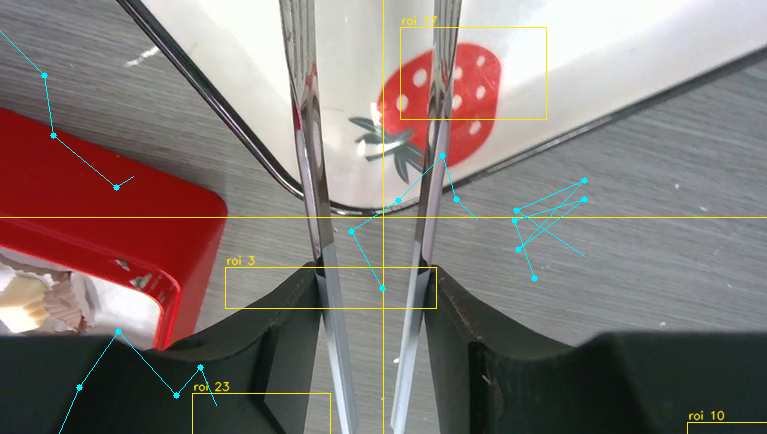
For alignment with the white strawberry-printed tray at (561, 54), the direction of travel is right.
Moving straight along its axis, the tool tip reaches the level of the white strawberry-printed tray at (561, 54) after 5.5 centimeters.
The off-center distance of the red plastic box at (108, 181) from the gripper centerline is 11.8 centimeters to the left.
